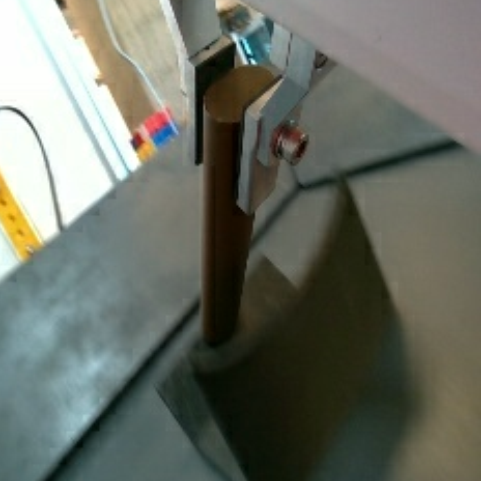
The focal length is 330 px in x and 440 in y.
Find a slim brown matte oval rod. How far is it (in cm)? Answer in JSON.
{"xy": [227, 229], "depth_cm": 15.2}
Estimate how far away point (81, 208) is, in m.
0.54
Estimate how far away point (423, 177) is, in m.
0.28
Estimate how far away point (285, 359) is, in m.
0.15
